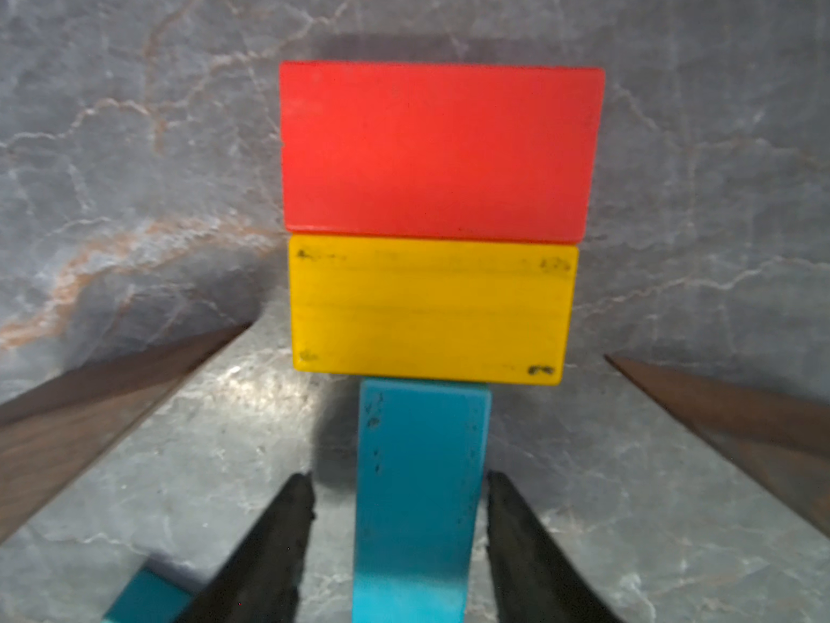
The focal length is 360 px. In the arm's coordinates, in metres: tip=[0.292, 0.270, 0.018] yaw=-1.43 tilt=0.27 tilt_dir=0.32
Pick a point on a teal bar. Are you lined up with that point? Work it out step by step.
Teal bar: at (420, 481)
Where the gripper would land: (393, 500)
Error right in the picture ≈ 0.007 m
Error up in the picture ≈ 0.012 m
Picture right, in the arm's axes = (cos(yaw), sin(yaw)) = (cos(-1.43), sin(-1.43)) = (0.140, -0.990)
Picture up, in the arm's axes = (-sin(yaw), cos(yaw)) = (0.990, 0.140)
Move = error right × picture right + error up × picture up = 0.007 × (0.140, -0.990) + 0.012 × (0.990, 0.140) = (0.013, -0.005) m
New position = tip + move = (0.292, 0.270) + (0.013, -0.005) = (0.305, 0.265) m
Distance to move = √(0.013² + (-0.005)²) = 0.014 m
Lined up (within 0.02 m)? 0.014 < 0.02, so yes
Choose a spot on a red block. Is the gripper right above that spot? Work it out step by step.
Red block: at (439, 152)
Where the gripper would land: (393, 500)
Error right in the picture ≈ 0.008 m
Error up in the picture ≈ 0.080 m
Picture right, in the arm's axes = (cos(yaw), sin(yaw)) = (cos(-1.43), sin(-1.43)) = (0.140, -0.990)
Picture up, in the arm's axes = (-sin(yaw), cos(yaw)) = (0.990, 0.140)
Move = error right × picture right + error up × picture up = 0.008 × (0.140, -0.990) + 0.080 × (0.990, 0.140) = (0.080, 0.003) m
New position = tip + move = (0.292, 0.270) + (0.080, 0.003) = (0.372, 0.273) m
Distance to move = √(0.080² + 0.003²) = 0.080 m
Lined up (within 0.02 m)? 0.080 ≥ 0.02, so no
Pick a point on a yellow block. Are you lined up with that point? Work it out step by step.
Yellow block: at (431, 308)
Where the gripper would land: (393, 500)
Error right in the picture ≈ 0.008 m
Error up in the picture ≈ 0.050 m
Picture right, in the arm's axes = (cos(yaw), sin(yaw)) = (cos(-1.43), sin(-1.43)) = (0.140, -0.990)
Picture up, in the arm's axes = (-sin(yaw), cos(yaw)) = (0.990, 0.140)
Move = error right × picture right + error up × picture up = 0.008 × (0.140, -0.990) + 0.050 × (0.990, 0.140) = (0.051, -0.001) m
New position = tip + move = (0.292, 0.270) + (0.051, -0.001) = (0.343, 0.269) m
Distance to move = √(0.051² + (-0.001)²) = 0.051 m
Lined up (within 0.02 m)? 0.051 ≥ 0.02, so no
